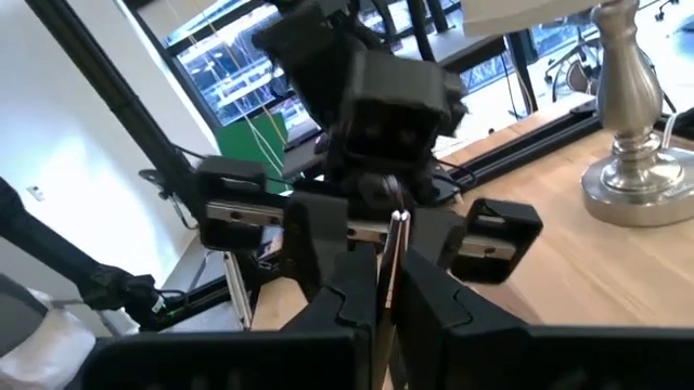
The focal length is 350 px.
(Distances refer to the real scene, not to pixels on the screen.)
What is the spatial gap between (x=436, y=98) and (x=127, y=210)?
3368mm

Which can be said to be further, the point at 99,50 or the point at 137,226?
the point at 137,226

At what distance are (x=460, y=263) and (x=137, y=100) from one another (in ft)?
1.84

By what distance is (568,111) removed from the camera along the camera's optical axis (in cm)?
68.0

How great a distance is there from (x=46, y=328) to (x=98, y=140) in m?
2.05

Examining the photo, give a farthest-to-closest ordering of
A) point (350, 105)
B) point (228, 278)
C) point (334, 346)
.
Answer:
point (228, 278) > point (350, 105) > point (334, 346)

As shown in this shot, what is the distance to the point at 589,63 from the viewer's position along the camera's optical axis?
2.71 meters

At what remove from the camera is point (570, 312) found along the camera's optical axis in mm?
361

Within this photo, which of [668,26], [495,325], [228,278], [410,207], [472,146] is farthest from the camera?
[668,26]

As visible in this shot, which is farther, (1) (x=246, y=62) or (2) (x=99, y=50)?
(1) (x=246, y=62)

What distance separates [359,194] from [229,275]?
0.53m

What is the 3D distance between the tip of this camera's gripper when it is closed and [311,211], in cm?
6.2

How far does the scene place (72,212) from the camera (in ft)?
8.28

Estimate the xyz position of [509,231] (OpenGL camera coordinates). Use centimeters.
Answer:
(8.7, -2.0, -19.7)

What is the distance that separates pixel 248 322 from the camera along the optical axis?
60.5 centimetres

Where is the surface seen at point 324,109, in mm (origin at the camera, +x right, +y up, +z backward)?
(-19, 56, -230)

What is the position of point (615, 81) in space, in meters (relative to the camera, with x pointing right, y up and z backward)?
(0.278, 0.122, -0.371)

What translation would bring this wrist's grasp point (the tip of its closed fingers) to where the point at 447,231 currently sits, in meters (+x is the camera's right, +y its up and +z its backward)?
(0.035, 0.001, -0.063)

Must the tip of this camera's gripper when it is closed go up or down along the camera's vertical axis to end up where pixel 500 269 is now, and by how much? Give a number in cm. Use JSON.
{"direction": "down", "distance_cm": 2.6}

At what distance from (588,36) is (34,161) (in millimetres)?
4190

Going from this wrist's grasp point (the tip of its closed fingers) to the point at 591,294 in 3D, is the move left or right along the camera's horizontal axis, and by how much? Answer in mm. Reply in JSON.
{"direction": "right", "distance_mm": 240}

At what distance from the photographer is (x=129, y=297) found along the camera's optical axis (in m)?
0.67

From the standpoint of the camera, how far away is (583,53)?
9.173ft

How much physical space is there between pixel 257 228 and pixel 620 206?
42.7cm

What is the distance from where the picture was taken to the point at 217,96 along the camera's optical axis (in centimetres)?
344.7

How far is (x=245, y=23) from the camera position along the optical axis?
3.17 m

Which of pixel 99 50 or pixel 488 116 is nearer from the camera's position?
pixel 99 50
